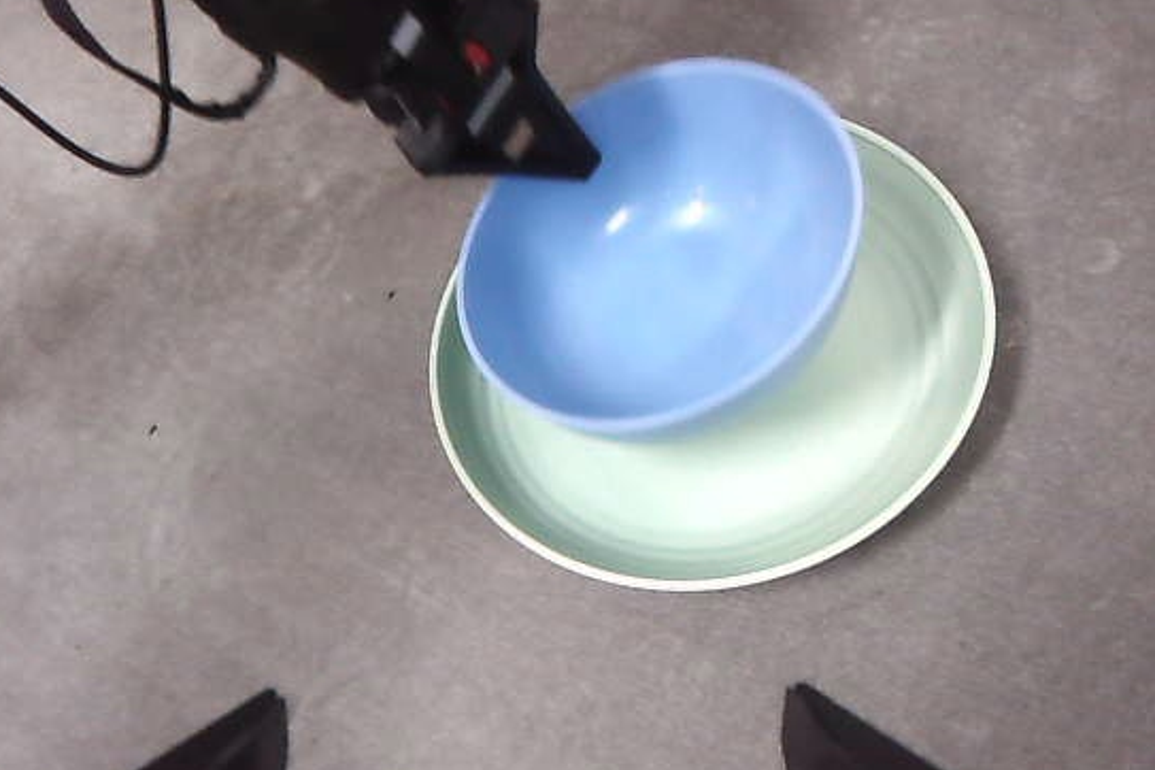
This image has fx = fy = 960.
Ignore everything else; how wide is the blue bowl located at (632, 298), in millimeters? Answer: 139
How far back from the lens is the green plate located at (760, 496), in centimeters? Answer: 33.7
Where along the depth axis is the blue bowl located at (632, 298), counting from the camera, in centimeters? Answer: 36.8
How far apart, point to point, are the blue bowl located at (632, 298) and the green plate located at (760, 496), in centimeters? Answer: 9.2
